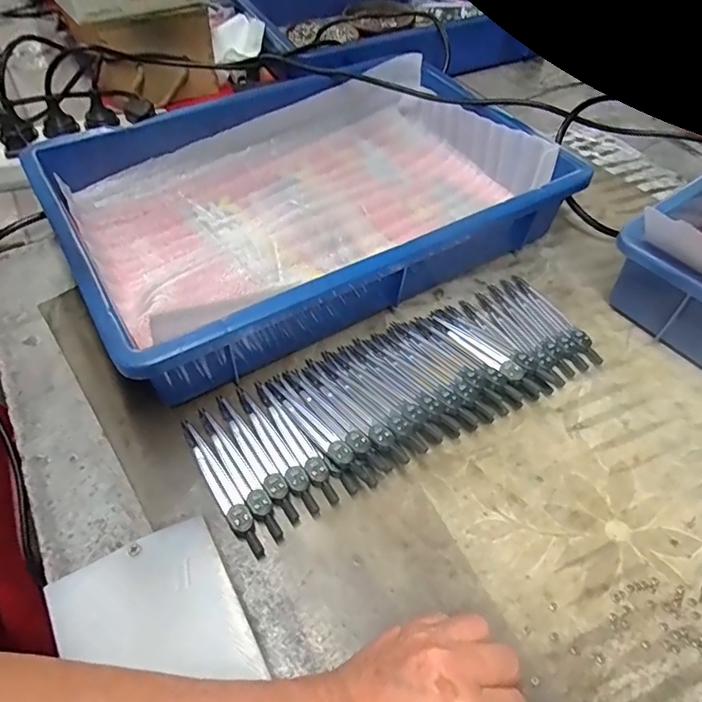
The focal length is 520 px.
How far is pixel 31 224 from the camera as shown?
48.2cm

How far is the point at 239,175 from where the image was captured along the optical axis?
54.4cm

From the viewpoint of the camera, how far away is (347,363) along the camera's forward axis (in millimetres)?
411

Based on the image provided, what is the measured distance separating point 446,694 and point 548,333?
29.2 centimetres

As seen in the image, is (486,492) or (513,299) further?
(513,299)

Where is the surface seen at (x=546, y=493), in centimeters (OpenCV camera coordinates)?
(13.4, 9.7, 35.8)

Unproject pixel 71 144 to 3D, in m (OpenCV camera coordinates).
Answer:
(-0.244, -0.180, 0.457)

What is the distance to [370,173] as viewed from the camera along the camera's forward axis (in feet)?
1.816

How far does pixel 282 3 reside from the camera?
2.623 feet

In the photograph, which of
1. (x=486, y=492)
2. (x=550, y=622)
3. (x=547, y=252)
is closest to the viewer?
(x=550, y=622)

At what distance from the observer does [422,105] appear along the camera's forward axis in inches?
23.15

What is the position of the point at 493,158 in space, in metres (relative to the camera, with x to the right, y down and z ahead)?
(0.145, -0.196, 0.534)

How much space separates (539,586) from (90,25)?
2.106ft

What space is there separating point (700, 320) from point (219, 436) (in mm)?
384

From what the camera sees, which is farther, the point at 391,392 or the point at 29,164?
the point at 29,164

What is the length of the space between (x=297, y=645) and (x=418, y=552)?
8.9 cm

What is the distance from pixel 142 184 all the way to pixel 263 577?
1.214 ft

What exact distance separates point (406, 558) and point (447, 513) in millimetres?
41

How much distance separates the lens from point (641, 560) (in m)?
0.332

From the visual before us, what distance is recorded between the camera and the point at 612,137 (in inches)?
24.47

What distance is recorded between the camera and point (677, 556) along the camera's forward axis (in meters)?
0.335

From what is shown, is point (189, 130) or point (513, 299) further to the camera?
point (189, 130)

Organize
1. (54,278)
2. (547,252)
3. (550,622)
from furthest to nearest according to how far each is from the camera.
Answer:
(547,252)
(54,278)
(550,622)
